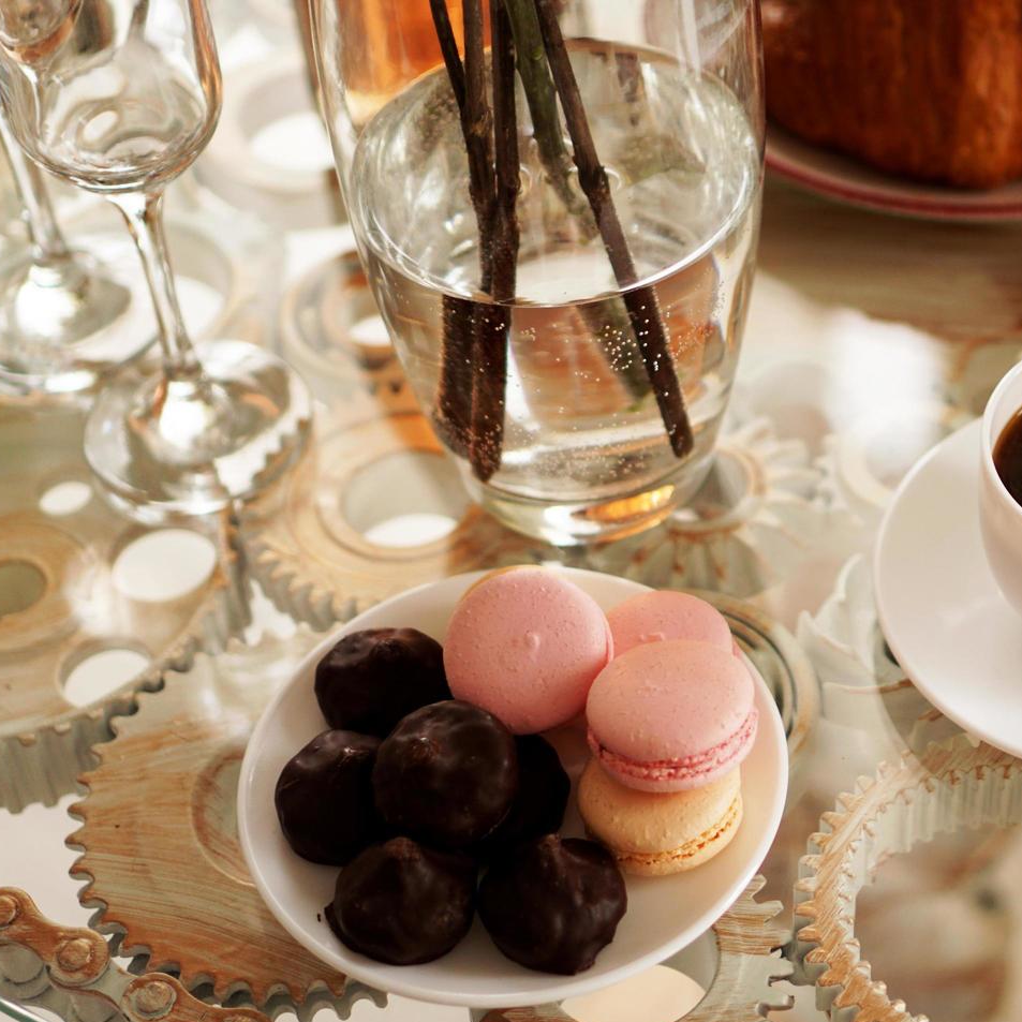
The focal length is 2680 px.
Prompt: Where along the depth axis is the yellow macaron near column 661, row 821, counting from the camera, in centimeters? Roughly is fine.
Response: 69 centimeters from the camera.

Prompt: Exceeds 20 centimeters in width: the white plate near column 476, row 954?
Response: no

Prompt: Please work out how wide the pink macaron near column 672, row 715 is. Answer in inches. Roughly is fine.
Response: Probably around 2 inches.

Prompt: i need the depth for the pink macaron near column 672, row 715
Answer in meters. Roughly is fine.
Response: Depth: 0.69 meters.

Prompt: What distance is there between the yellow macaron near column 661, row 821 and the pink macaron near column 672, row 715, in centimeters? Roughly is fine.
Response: Close to 3 centimeters.

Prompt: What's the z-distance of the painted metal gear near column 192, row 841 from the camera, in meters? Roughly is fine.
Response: The camera is 0.75 meters from the painted metal gear near column 192, row 841.

